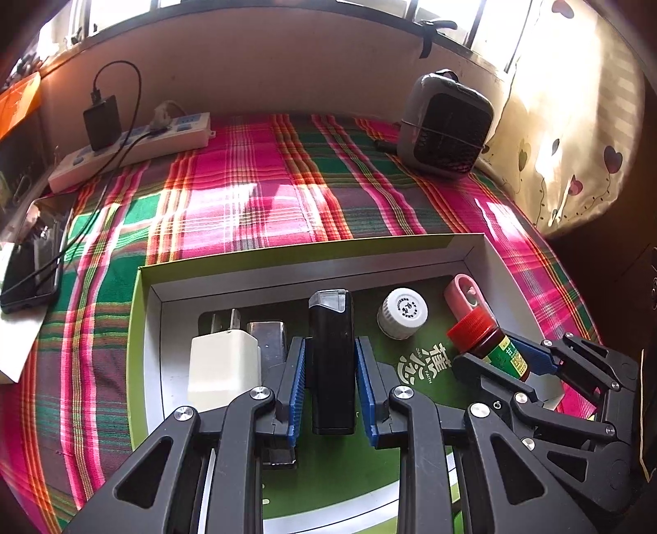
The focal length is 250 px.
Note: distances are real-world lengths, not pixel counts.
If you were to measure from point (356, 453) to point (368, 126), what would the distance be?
1.421 feet

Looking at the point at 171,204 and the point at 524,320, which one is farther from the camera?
the point at 171,204

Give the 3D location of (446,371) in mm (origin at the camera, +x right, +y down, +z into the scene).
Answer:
(76, 59, 141)

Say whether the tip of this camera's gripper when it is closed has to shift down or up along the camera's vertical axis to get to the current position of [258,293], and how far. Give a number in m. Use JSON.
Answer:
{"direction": "up", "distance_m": 0.026}

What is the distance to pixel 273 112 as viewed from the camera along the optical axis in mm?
347

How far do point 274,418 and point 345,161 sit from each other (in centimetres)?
27.4

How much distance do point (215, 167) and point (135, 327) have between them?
0.192 meters

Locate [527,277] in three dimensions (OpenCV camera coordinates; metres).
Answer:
(0.222, -0.002, 0.219)

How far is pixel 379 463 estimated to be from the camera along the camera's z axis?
0.104m

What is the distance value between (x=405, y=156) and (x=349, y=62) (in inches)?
8.25

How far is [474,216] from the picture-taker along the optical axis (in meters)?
0.262

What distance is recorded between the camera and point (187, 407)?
0.220 ft

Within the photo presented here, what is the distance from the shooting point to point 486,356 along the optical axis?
0.120 m

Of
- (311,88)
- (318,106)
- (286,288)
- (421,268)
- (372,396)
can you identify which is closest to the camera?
(372,396)

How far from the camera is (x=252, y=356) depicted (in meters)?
0.109

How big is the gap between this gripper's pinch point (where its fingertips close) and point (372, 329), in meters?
0.034

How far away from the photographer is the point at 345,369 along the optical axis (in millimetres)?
104

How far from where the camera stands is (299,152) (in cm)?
27.0

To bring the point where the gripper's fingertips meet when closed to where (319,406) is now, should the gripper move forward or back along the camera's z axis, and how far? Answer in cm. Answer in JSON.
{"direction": "back", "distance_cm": 3.0}

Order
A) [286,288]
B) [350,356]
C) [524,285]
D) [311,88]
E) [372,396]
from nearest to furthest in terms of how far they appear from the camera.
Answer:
[372,396], [350,356], [286,288], [524,285], [311,88]

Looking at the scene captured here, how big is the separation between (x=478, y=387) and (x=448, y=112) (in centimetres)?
28.4

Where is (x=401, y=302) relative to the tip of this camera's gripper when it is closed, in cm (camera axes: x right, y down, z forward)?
(4.3, -2.1, 1.1)

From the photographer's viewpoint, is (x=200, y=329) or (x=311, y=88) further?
(x=311, y=88)

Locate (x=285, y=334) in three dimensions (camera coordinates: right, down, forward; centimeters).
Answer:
(-2.3, 2.9, 13.1)

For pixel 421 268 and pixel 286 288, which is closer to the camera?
pixel 286 288

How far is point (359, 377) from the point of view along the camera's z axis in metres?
0.100

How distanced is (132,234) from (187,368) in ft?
0.415
